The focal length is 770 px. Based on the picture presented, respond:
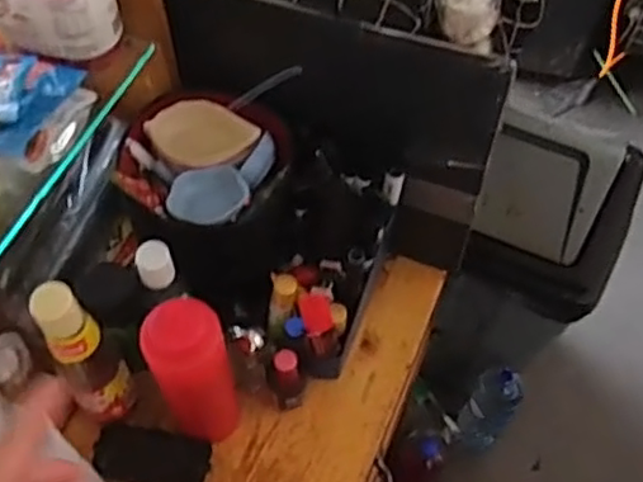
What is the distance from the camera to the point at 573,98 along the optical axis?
2.06m

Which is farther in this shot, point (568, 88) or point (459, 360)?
point (568, 88)

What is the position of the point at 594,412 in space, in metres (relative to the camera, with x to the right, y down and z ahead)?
(0.630, 0.402, 1.812)

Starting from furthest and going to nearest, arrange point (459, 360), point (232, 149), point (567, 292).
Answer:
point (459, 360), point (567, 292), point (232, 149)

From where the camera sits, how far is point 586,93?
6.699ft

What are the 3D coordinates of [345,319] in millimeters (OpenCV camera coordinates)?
(21, 73, 710)

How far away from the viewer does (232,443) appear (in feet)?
2.44

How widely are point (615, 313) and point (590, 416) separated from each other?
246mm

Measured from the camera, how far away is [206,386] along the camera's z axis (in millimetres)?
655

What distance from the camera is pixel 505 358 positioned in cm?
140.4

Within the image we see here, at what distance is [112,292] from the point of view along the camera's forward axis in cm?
74.2

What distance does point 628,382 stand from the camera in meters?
1.78

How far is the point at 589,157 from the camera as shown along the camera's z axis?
112.6cm

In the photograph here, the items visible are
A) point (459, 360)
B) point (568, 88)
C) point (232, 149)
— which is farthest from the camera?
point (568, 88)

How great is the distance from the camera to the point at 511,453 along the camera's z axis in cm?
155.4

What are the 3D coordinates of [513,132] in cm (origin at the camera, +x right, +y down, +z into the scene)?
(28.2, -15.9, 116.8)

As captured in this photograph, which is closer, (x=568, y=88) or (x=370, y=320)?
(x=370, y=320)

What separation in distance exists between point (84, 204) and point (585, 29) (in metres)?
1.59

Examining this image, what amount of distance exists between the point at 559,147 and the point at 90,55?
74.1 centimetres

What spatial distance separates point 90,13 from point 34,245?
9.21 inches

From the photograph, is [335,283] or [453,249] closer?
[335,283]

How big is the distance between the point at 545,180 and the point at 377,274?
43.5 cm

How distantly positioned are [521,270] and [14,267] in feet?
2.47
